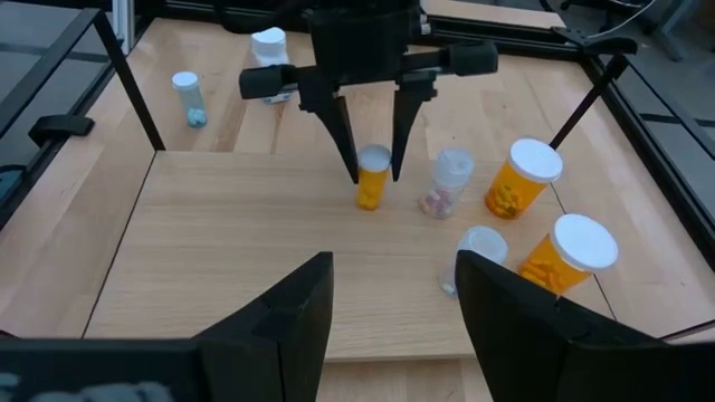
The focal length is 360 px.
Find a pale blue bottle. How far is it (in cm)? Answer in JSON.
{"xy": [184, 79], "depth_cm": 39.6}
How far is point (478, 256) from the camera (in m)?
0.101
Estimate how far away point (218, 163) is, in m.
0.346
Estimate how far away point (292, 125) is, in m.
0.457
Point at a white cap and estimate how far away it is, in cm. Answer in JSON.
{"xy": [534, 160], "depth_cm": 30.2}
